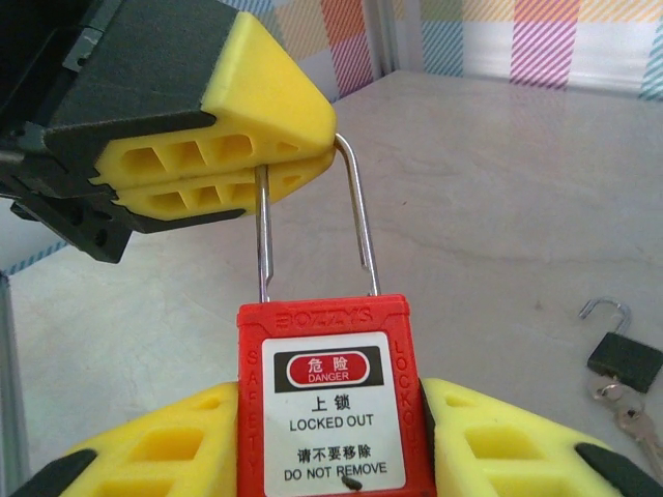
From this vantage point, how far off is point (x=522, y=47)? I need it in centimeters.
It's about 57.8 cm away.
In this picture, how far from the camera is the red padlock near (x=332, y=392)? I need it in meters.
Close to 0.082 m.
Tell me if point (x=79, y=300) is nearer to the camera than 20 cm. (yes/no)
no
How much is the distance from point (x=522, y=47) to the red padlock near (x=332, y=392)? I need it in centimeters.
It comes to 65.3 cm.
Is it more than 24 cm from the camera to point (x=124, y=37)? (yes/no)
no
